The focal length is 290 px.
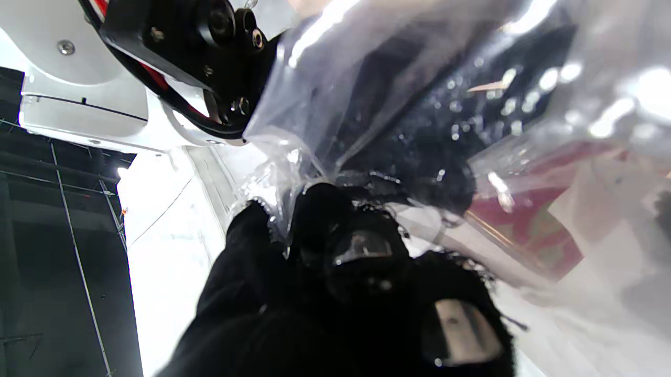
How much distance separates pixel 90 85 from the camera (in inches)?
5.71

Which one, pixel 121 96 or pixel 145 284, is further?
pixel 145 284

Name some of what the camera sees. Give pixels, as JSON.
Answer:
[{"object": "clear plastic bag", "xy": [377, 105]}, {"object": "red tin", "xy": [524, 236]}]

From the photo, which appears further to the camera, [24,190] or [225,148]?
[24,190]

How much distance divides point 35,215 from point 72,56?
336.2 centimetres

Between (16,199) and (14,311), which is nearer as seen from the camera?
(14,311)

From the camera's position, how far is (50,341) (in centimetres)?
179.2

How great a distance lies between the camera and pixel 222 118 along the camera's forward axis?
139 mm

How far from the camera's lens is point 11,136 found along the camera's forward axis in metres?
2.62

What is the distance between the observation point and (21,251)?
2124 mm

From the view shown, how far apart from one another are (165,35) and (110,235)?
11.166 feet

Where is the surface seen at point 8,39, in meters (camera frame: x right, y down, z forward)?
(-0.153, -0.074, 0.130)

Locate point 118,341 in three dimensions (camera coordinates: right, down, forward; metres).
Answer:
(-1.550, 1.041, 2.032)

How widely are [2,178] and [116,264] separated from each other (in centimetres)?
120.3

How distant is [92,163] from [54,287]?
68.06 inches

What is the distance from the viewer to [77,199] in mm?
2829

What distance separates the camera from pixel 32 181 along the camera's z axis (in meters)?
2.67

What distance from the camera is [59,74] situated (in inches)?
5.49
